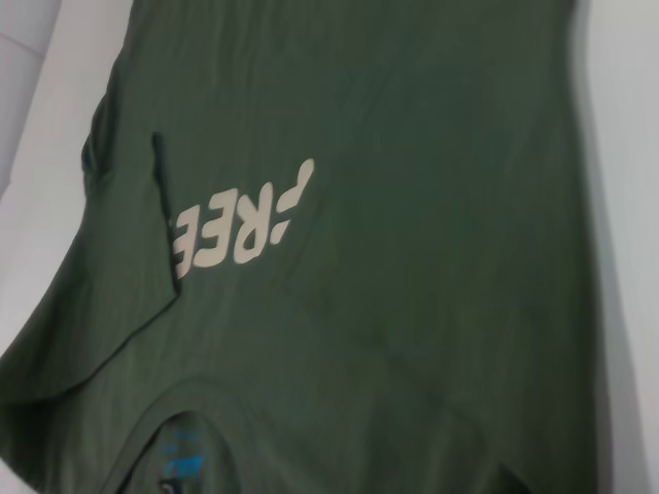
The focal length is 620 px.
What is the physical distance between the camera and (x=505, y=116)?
26.1 cm

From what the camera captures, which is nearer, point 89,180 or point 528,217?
point 528,217

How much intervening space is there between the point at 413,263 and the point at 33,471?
364 mm

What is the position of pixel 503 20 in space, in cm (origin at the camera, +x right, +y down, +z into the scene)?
(7.5, -10.2, 28.0)

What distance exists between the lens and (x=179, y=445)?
0.36 meters

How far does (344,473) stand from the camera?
10.46 inches

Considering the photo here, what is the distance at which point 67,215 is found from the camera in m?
0.65

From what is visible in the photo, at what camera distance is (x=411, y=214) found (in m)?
0.28

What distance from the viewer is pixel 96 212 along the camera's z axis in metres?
0.57

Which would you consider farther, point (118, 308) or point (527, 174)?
point (118, 308)

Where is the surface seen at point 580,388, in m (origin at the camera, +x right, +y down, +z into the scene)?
(0.082, 0.047, 0.211)

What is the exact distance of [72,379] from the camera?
492 millimetres

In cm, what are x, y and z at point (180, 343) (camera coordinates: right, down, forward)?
(-9.8, 6.0, 39.7)

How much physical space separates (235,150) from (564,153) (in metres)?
0.25

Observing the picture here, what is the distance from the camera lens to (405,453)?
248 millimetres

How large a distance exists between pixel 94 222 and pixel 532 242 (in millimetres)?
445

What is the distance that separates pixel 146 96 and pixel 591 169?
464 mm

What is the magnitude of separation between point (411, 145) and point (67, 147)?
564mm

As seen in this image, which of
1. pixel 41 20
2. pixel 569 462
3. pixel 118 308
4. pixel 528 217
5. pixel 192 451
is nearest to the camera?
pixel 569 462

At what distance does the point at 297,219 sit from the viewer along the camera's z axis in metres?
0.35

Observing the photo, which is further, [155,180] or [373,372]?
[155,180]

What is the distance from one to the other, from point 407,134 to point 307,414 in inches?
5.59

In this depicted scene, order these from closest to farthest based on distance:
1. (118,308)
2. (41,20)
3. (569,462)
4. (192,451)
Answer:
1. (569,462)
2. (192,451)
3. (118,308)
4. (41,20)
